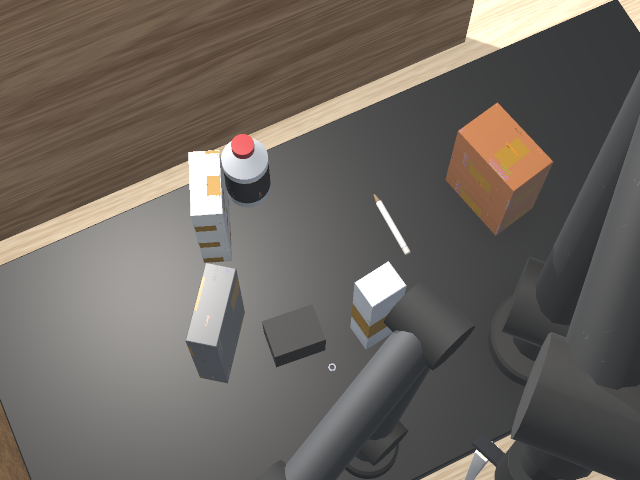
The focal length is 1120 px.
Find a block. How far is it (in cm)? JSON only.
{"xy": [294, 335], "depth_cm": 144.3}
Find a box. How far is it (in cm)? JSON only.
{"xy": [210, 206], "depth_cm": 137.8}
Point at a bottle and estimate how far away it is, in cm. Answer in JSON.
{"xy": [246, 171], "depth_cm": 146.8}
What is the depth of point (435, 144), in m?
1.599
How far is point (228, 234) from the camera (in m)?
1.483
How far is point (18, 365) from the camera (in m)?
1.480
